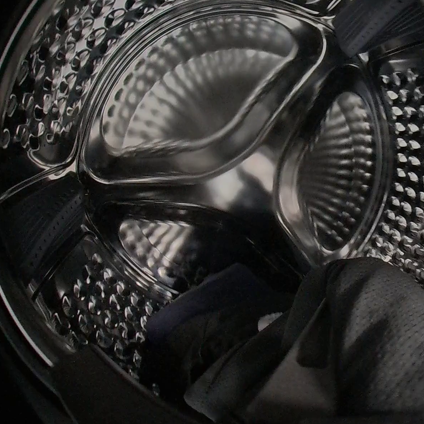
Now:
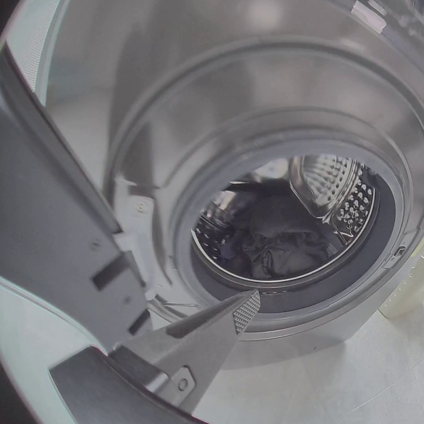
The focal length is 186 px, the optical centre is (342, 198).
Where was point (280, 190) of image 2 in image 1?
[260, 226]
